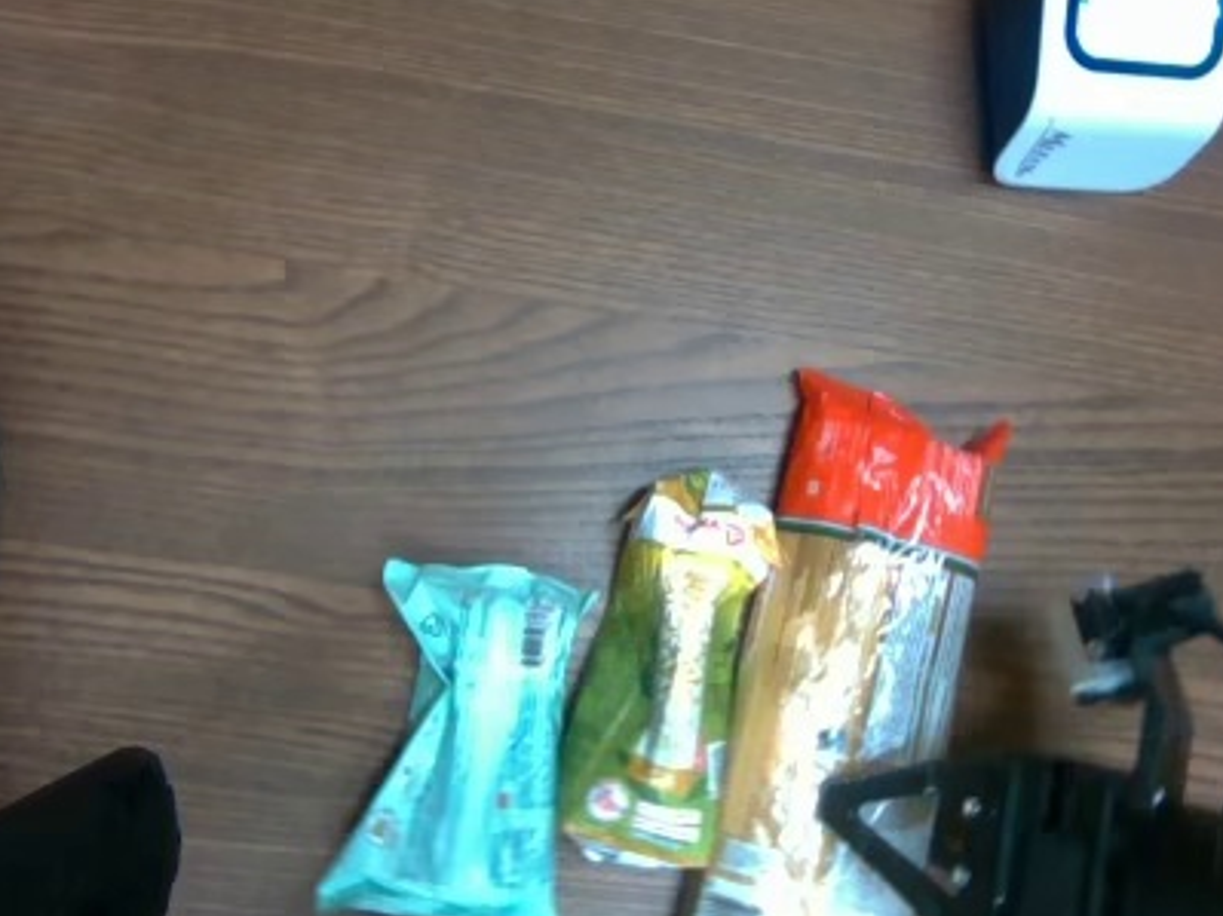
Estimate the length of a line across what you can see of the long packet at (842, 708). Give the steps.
Real span ≈ 8.1 cm
Endpoints: (738, 685), (948, 732)
Span in the image = √((948 - 738)² + (732 - 685)²) = 215 px
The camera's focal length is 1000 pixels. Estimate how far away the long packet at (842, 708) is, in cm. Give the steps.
Depth = focal length · real span / span in the image = 1000 · 8.1 / 215 = 37.7 cm
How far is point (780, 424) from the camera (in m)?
0.42
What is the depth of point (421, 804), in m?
0.34
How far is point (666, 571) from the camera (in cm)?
35.8
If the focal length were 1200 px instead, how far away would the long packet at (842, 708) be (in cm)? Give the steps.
Depth = focal length · real span / span in the image = 1200 · 8.1 / 215 = 45.2 cm
